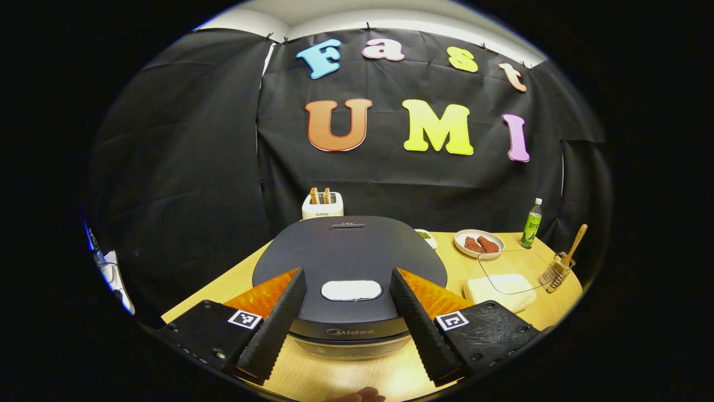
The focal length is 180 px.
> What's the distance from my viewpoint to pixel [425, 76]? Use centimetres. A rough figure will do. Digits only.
58
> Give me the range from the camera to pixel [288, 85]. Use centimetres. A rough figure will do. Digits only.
67
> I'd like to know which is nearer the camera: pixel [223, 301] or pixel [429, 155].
pixel [223, 301]
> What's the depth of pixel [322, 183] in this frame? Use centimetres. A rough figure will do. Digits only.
76
